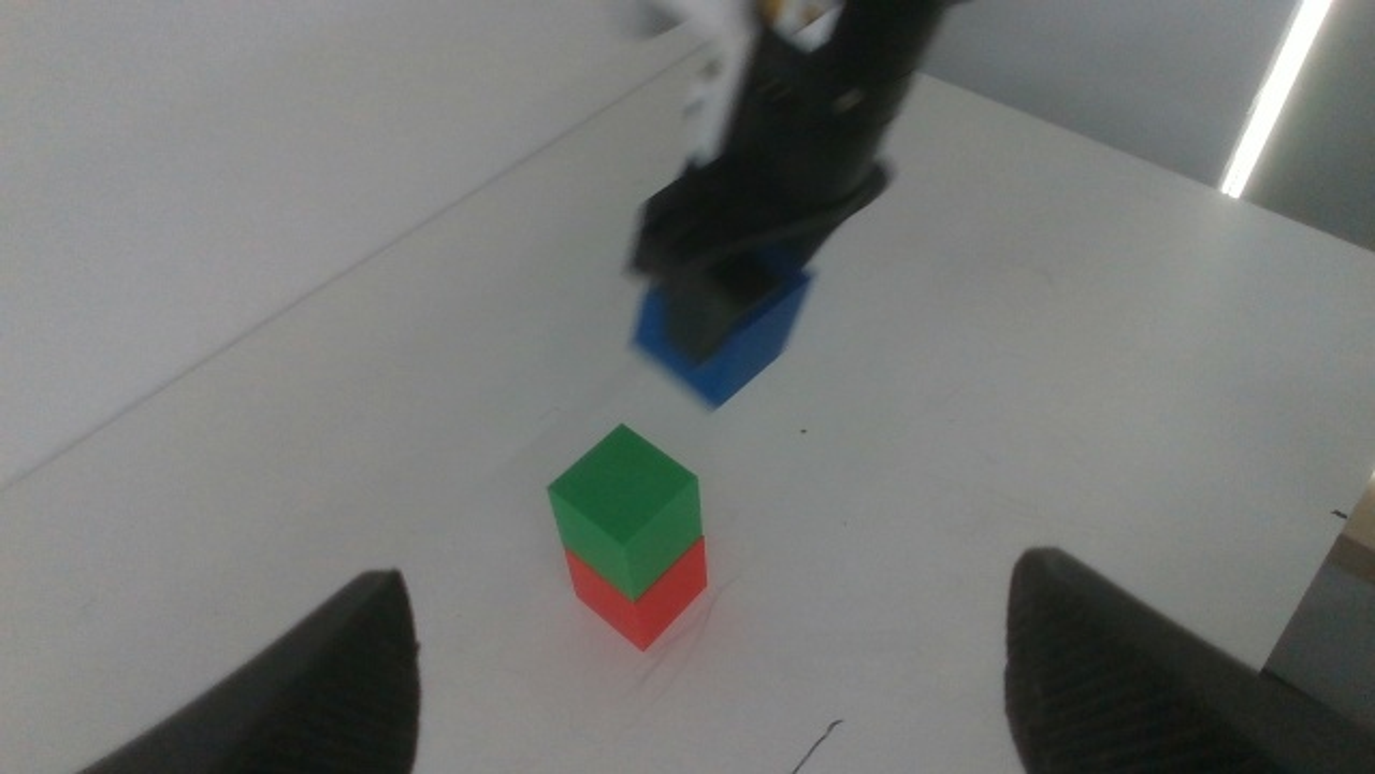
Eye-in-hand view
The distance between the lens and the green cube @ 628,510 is 0.44 m.
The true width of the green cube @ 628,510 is 0.07 m.
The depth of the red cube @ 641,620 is 0.49 m.
